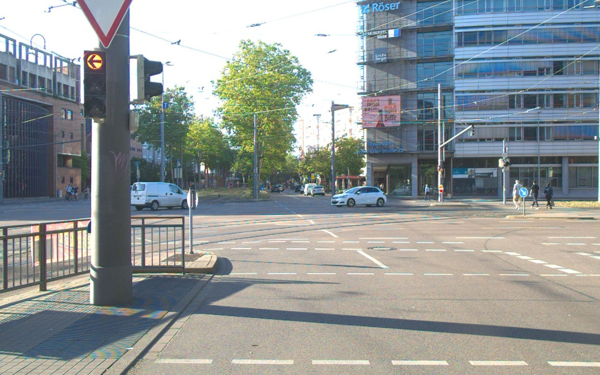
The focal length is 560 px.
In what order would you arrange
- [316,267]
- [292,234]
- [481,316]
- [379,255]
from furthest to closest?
[292,234] → [379,255] → [316,267] → [481,316]

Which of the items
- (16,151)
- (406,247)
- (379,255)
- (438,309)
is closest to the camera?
(438,309)

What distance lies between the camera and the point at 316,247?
14.2 meters

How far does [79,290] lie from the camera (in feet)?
27.8

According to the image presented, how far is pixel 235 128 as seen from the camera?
66.9 metres

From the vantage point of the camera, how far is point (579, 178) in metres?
59.8

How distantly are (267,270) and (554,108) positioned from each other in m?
56.0

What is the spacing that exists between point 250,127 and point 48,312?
62.0 m

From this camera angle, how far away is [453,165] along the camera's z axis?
62.4m

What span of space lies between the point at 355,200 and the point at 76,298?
3430 centimetres

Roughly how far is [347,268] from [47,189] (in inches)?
3057

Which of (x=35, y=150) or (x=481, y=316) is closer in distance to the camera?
(x=481, y=316)

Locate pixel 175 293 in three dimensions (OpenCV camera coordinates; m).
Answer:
(-1.78, 1.44, 8.10)

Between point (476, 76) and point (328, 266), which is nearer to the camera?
point (328, 266)

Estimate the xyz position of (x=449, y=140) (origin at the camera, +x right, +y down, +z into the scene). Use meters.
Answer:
(14.76, -4.41, 55.29)

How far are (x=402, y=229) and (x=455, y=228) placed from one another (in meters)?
1.95

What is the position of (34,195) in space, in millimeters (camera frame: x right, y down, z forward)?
(-34456, 947, 73976)

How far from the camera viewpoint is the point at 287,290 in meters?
8.50

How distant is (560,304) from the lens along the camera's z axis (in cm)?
755

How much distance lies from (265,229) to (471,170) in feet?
150

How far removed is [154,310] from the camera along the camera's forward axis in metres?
7.06

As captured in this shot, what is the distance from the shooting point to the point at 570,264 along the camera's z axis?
1129 centimetres

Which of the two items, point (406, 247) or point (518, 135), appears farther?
point (518, 135)
